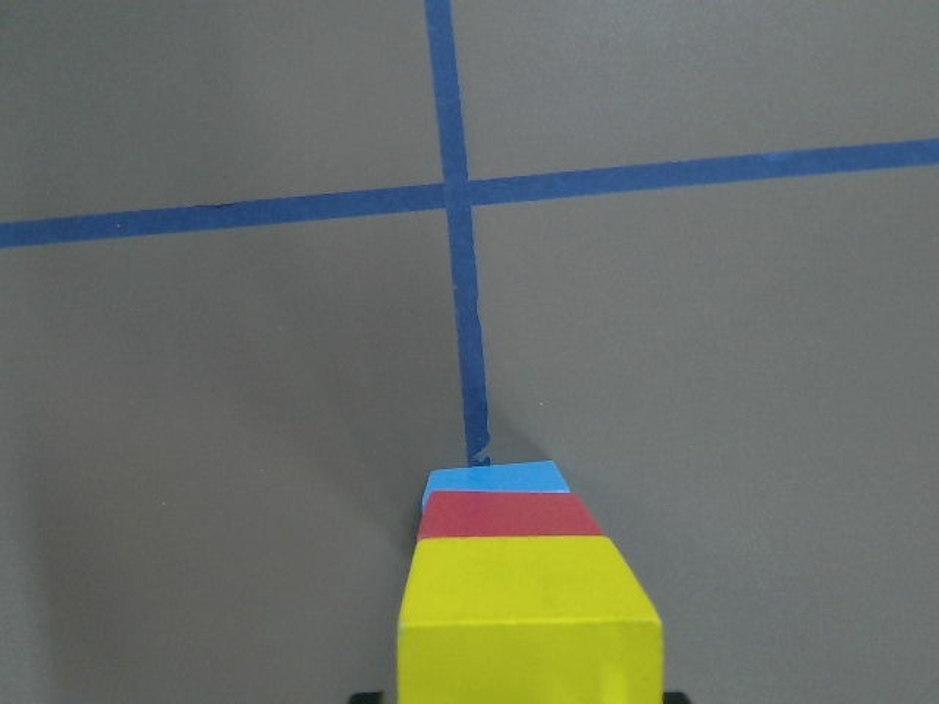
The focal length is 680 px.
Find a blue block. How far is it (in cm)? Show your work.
Position in the image: (525, 475)
Edge pixels: (425, 489), (561, 475)
Size in pixels = sqrt((561 - 425)^2 + (489 - 475)^2) = 137 px
Real size: about 4.9 cm
Distance = focal length * real size / size in pixels = 680 * 4.9 / 137 = 24.3 cm
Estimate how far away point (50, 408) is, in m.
0.27
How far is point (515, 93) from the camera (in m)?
0.26
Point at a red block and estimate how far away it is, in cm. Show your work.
Position in the image: (458, 514)
Edge pixels: (424, 515), (587, 511)
Size in pixels = sqrt((587 - 424)^2 + (515 - 511)^2) = 163 px
Real size: about 4.6 cm
Distance = focal length * real size / size in pixels = 680 * 4.6 / 163 = 19.2 cm
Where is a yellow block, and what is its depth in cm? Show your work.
Position in the image: (509, 619)
Edge pixels: (399, 620), (659, 620)
Size in pixels = 659 - 399 = 260 px
Real size: about 5.1 cm
Distance = focal length * real size / size in pixels = 680 * 5.1 / 260 = 13.3 cm
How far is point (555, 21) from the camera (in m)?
0.26
